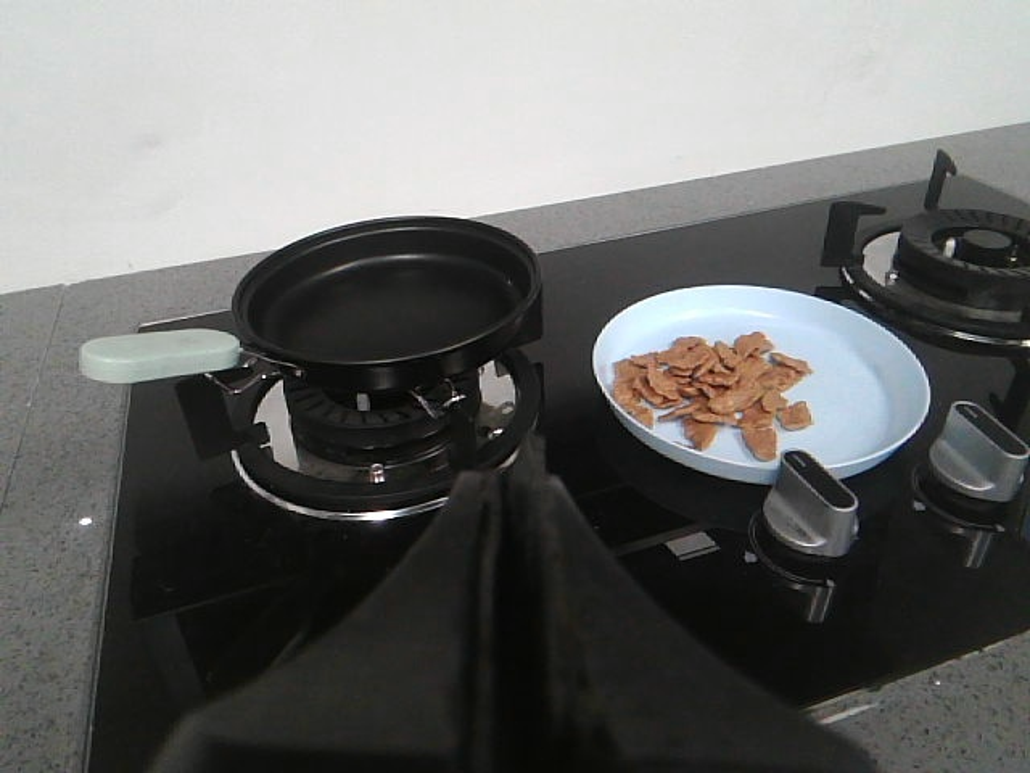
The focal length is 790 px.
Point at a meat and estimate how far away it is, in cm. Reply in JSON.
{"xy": [712, 387], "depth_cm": 45.4}
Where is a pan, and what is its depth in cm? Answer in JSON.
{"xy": [390, 297], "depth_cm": 46.8}
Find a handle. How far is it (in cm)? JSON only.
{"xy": [158, 355], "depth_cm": 32.9}
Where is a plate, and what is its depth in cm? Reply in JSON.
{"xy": [869, 380], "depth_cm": 46.6}
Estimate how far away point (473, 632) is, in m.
0.08
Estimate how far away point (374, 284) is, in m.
0.48
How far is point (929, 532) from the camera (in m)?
0.38
